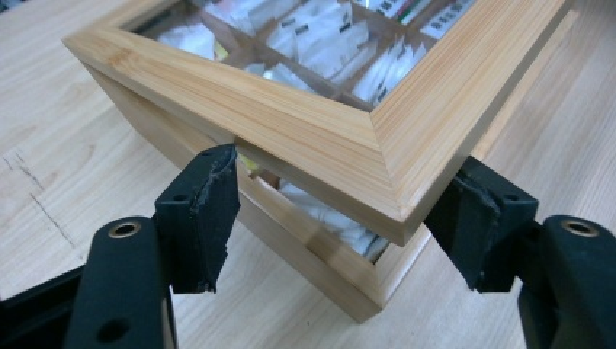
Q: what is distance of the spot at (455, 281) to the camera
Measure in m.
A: 0.193 m
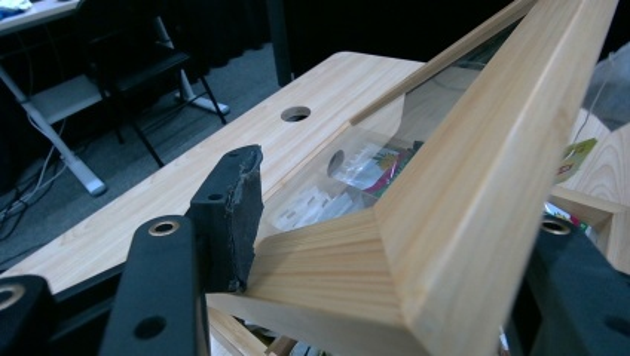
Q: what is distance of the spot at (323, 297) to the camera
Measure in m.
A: 0.069 m
